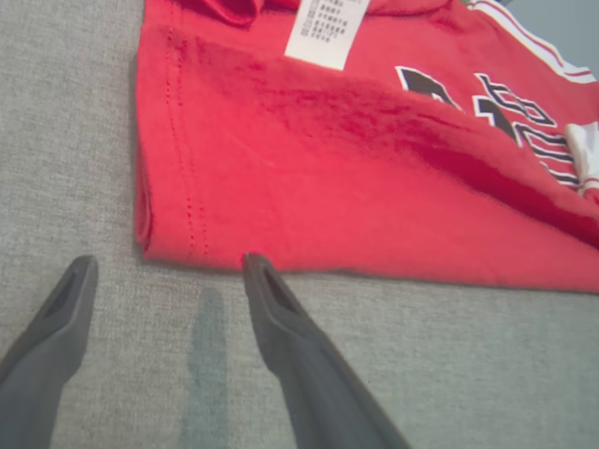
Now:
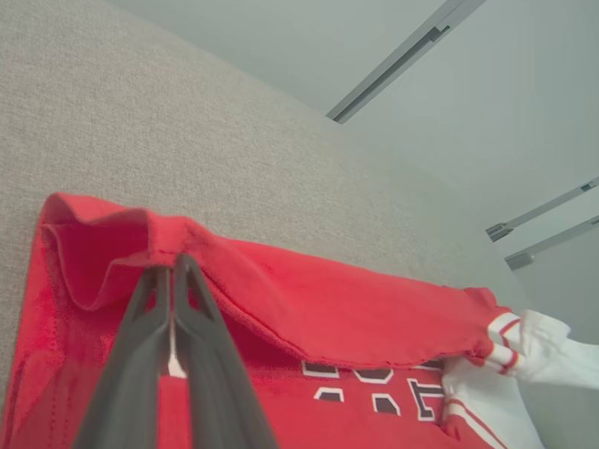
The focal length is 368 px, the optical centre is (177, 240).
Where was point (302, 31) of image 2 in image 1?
out of view
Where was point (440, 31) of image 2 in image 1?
out of view
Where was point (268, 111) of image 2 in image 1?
out of view
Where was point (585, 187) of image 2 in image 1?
out of view
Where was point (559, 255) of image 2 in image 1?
out of view
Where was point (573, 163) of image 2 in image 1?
out of view
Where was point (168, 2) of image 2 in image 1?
out of view
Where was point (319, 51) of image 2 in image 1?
out of view
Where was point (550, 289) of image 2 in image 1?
out of view
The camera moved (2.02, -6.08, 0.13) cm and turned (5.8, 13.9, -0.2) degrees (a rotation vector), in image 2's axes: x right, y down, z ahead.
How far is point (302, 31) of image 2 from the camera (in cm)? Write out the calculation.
Match in image 1: out of view, so can't triangulate
Depth ~ 67.4 cm
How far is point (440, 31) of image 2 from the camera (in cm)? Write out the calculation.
Match in image 1: out of view, so can't triangulate
Depth ~ 68.7 cm
